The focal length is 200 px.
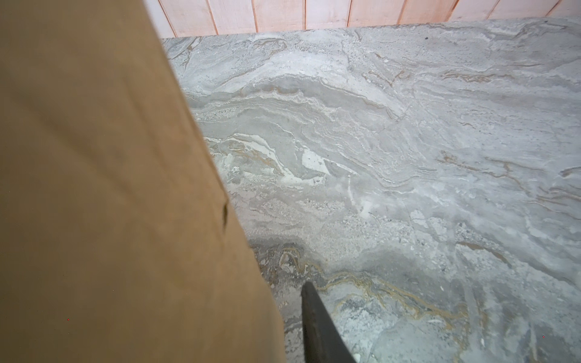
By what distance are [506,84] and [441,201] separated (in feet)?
0.548

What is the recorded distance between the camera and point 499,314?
155mm

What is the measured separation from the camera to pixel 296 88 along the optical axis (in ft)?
0.885

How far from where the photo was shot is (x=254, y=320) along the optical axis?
149 mm

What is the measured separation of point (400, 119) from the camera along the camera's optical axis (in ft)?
0.763

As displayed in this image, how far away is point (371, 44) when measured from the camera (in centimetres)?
28.5

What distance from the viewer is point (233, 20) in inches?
12.72

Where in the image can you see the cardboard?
[126, 220]

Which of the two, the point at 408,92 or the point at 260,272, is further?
the point at 408,92

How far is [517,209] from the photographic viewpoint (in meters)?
0.182

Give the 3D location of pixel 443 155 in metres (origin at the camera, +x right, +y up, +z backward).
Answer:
(0.173, 0.021, -0.209)

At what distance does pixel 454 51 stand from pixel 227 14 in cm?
32.3

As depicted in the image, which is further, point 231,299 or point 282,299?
point 282,299

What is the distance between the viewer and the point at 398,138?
22.3 cm

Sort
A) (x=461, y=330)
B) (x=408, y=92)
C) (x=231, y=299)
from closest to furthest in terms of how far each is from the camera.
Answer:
(x=231, y=299), (x=461, y=330), (x=408, y=92)

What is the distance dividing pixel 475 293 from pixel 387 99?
19.5cm

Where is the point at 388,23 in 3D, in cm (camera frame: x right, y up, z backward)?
(16.8, 21.3, -30.1)

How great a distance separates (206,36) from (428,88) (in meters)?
0.335
